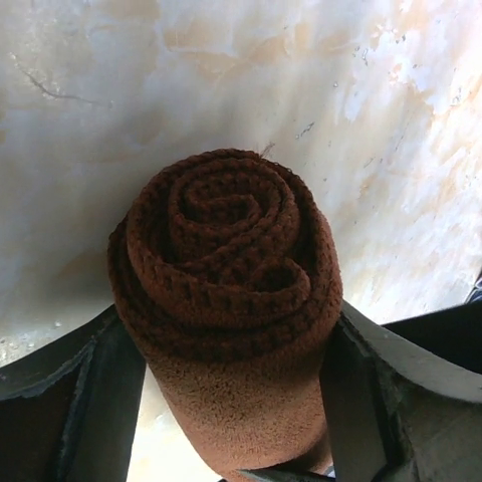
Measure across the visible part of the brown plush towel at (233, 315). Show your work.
Real size ~ 5.3 cm
Endpoints: (133, 336), (341, 294)
Size in the image = sqrt((341 - 133)**2 + (336 - 294)**2) = 212 px
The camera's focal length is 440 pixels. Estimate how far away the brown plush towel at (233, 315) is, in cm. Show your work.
Depth = focal length * real size / size in the image = 440 * 5.3 / 212 = 11.0 cm
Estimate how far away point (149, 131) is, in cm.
12.2
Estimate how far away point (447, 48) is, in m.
0.22
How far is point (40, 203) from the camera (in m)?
0.11
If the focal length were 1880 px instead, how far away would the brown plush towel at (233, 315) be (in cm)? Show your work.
Depth = focal length * real size / size in the image = 1880 * 5.3 / 212 = 47.0 cm
